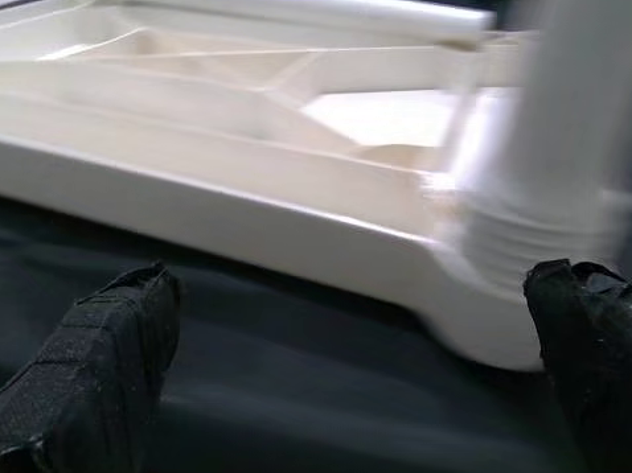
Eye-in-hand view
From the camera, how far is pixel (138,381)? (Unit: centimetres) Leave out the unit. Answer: 8.2
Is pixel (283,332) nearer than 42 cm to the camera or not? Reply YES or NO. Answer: YES
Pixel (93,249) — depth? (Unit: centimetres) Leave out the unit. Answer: 22.2
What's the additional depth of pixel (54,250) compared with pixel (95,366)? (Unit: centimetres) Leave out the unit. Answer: 15.3
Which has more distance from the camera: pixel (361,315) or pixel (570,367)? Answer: pixel (361,315)
